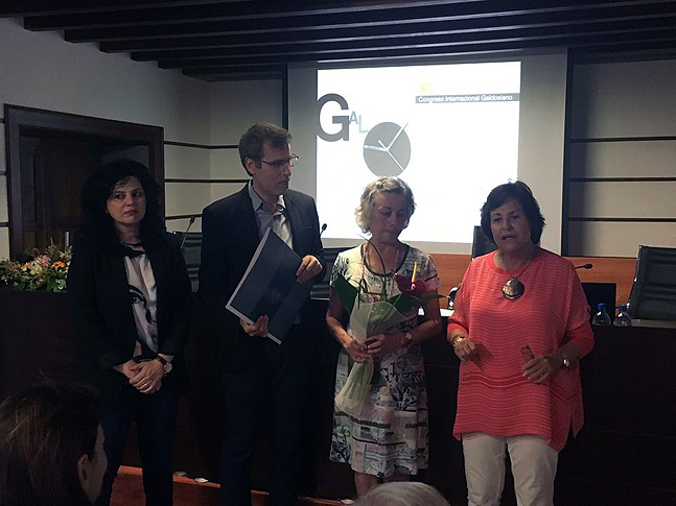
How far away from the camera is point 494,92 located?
18.5 ft

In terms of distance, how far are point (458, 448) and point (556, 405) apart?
62 cm

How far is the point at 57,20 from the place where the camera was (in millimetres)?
4548

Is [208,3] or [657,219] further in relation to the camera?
[657,219]

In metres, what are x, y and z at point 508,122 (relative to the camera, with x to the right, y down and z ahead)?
(1.42, -1.09, 5.63)

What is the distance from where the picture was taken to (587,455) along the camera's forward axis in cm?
240

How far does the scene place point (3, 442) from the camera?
3.37 ft

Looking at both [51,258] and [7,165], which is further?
[7,165]

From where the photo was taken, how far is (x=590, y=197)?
19.7 feet

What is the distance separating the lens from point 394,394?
2215 millimetres

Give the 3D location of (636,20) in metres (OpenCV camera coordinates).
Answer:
(2.05, -1.60, 4.62)

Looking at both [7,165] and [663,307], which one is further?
[7,165]

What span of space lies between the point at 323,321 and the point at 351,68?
12.8 feet

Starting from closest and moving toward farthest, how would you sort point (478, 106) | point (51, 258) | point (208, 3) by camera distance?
1. point (51, 258)
2. point (208, 3)
3. point (478, 106)

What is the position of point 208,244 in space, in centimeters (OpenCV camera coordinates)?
(-45, -3, 235)

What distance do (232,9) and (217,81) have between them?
285 cm

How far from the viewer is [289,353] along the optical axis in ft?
7.88

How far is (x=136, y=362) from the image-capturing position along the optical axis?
7.36 feet

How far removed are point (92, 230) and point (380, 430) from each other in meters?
1.17

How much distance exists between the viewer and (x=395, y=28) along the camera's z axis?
4.76 m

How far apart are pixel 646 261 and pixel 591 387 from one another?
177cm

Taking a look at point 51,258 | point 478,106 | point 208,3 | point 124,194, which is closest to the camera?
point 124,194

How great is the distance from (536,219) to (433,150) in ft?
12.6
